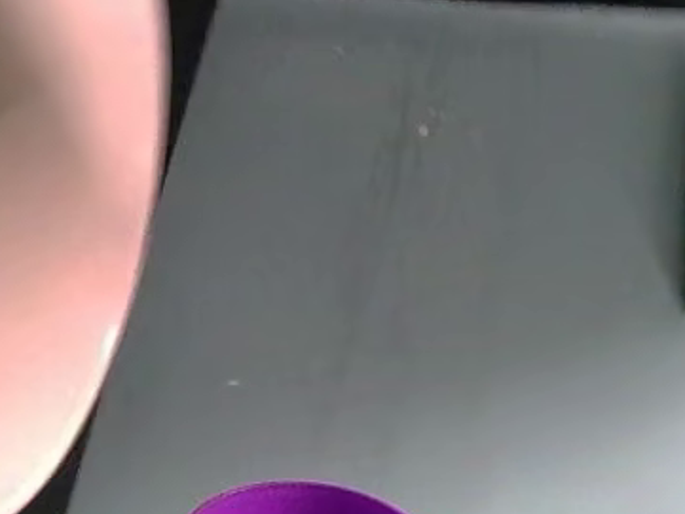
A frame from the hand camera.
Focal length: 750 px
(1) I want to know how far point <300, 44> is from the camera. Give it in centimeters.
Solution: 90
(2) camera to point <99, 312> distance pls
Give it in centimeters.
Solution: 20
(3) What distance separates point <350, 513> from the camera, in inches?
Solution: 6
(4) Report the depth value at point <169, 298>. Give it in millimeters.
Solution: 783
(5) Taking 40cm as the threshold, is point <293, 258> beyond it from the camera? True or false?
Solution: true
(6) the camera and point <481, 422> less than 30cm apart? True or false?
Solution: false
